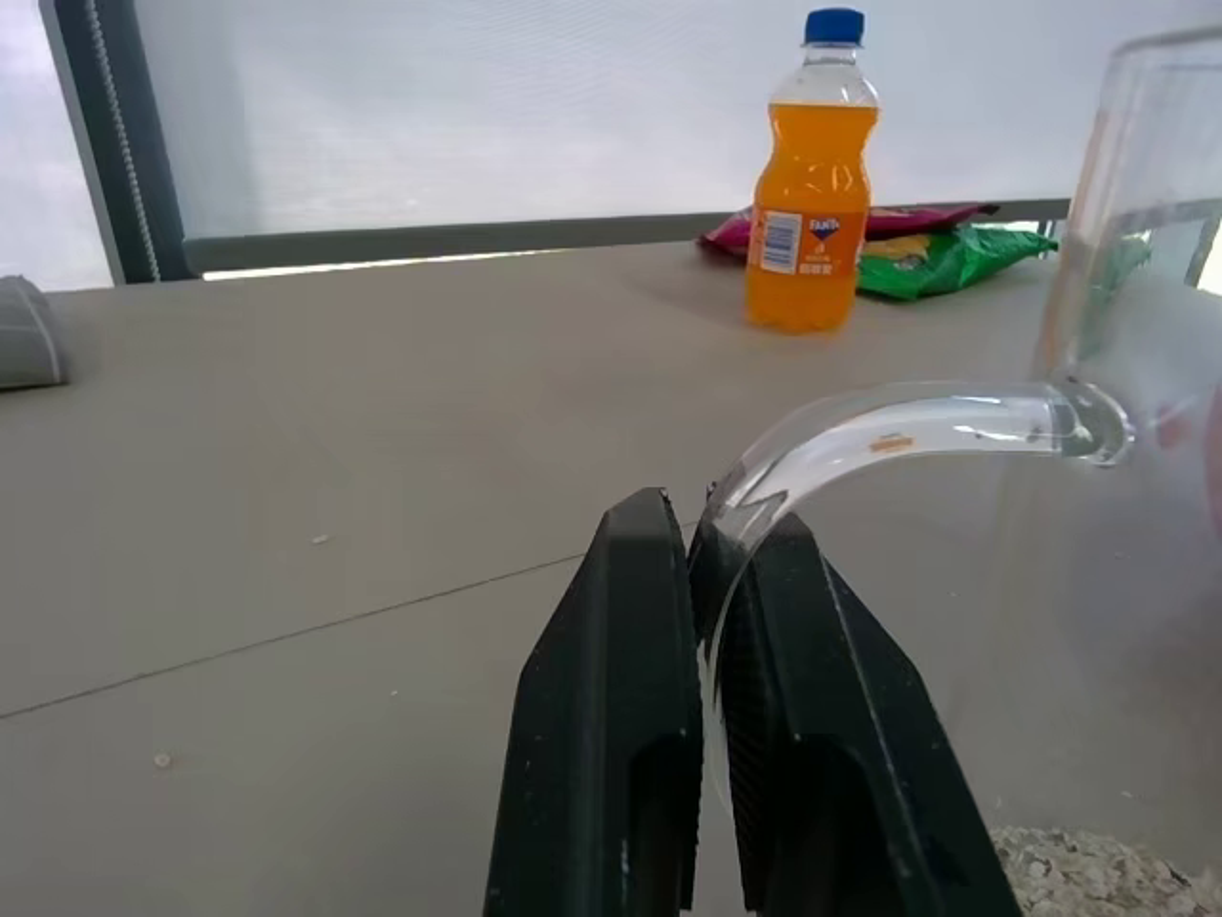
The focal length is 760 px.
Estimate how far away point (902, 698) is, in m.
0.064
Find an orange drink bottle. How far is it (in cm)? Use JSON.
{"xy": [810, 176], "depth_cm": 39.9}
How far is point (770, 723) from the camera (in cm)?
6.2
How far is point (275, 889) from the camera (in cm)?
12.2
